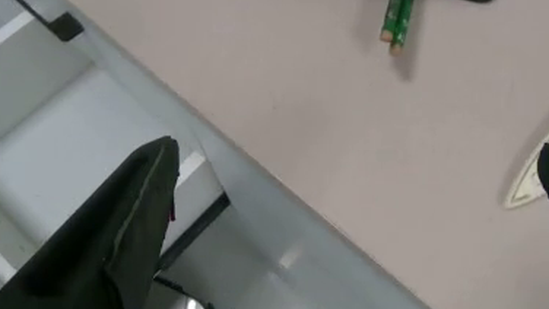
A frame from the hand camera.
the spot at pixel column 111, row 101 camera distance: 742 mm.
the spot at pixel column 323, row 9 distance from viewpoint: 318 mm.
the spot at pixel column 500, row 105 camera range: 282 mm.
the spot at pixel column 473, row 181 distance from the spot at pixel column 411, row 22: 113 mm.
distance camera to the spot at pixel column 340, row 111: 289 mm.
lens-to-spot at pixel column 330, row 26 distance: 313 mm.
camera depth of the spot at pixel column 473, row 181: 268 mm.
